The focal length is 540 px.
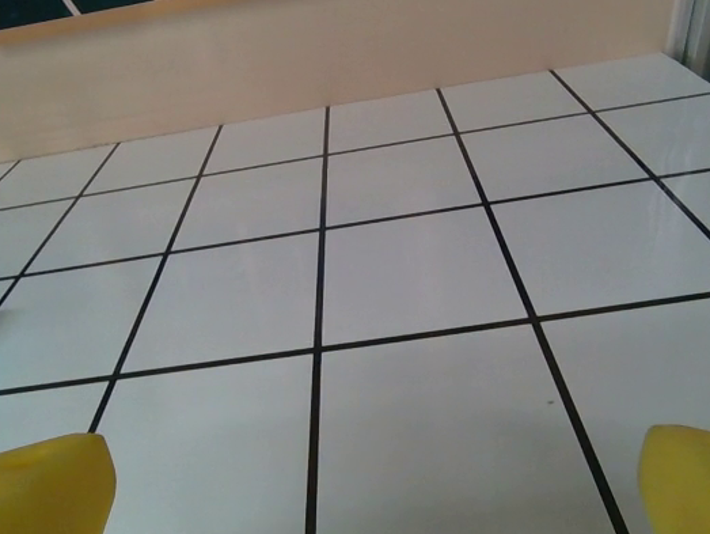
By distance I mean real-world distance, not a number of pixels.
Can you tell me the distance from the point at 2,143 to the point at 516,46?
1.566 ft

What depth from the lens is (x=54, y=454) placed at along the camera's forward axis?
0.081 metres

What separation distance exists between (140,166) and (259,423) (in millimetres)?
306

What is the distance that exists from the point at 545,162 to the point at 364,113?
0.173m

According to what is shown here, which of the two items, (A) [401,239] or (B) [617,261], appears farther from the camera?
(A) [401,239]

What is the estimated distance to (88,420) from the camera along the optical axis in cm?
24.0

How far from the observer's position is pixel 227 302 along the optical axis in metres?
0.289

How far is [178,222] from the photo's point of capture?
14.42 inches

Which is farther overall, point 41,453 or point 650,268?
point 650,268

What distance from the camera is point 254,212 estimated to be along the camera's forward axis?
0.358 metres

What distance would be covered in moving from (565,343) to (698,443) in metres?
0.155

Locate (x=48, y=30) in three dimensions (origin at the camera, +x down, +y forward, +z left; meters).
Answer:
(-0.196, 0.440, 0.254)

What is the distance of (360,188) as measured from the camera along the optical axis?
36.1cm

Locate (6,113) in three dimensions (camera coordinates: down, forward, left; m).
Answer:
(-0.139, 0.482, 0.316)

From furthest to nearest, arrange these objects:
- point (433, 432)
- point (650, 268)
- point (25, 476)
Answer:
point (650, 268) > point (433, 432) > point (25, 476)

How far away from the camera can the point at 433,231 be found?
30.8cm

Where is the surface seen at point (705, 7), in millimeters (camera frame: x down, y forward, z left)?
(-207, 419, -280)

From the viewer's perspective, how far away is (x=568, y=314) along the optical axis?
0.241 meters

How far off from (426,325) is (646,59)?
359 millimetres

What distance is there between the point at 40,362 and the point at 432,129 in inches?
11.94

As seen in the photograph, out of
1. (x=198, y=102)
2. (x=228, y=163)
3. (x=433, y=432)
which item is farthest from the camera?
(x=198, y=102)

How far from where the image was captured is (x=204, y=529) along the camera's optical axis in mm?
191

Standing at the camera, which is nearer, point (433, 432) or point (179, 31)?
point (433, 432)
